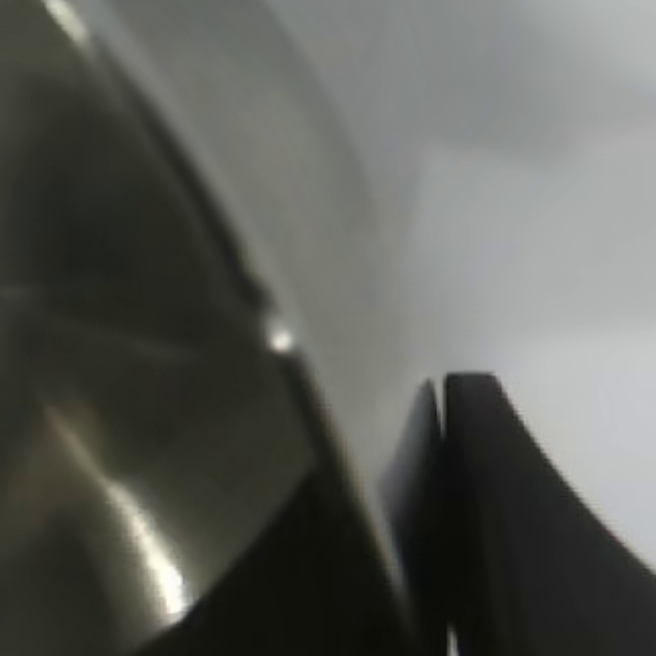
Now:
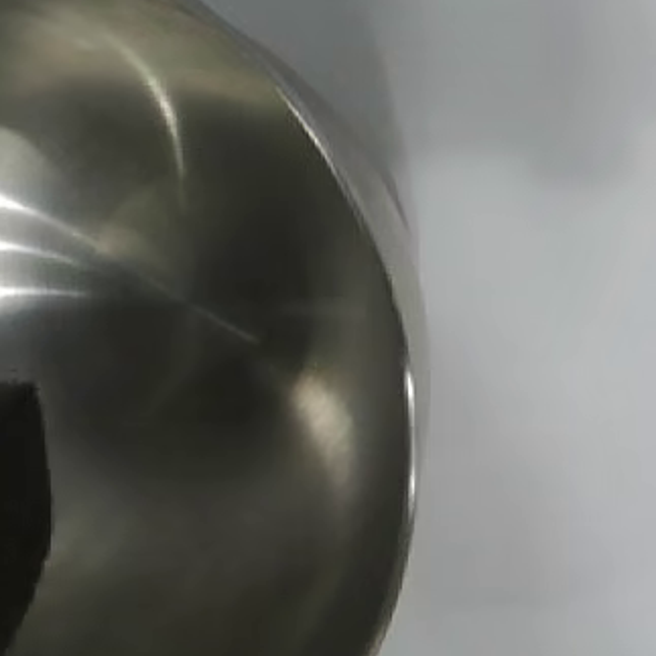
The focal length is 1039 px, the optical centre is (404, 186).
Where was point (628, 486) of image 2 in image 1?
[617, 458]
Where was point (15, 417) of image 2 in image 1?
on the gripper
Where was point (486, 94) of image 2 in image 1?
out of view
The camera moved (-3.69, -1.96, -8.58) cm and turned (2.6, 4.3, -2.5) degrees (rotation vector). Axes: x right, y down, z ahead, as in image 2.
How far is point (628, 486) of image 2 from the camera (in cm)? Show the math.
In image 1: (617, 458)
Lens distortion: small
Without the rotation = (617, 458) rotated by (-2.6, -4.3, 2.5) degrees = (526, 513)
Shift in x = 526 - 628 = -102 px
Pixels from centre = 526 - 404 = 122 px
Depth = (focal length * move right - pixels from centre * move ahead) / shift = (1039 * (-3.69) - 122 * (-8.58)) / (-102) = (-3833.91 - (-1046.76)) / (-102) = -2787.15 / (-102) = 27.3 cm
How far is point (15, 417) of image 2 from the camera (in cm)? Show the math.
In image 1: it moves with the camera, so can't triangulate
Depth ~ 11.2 cm
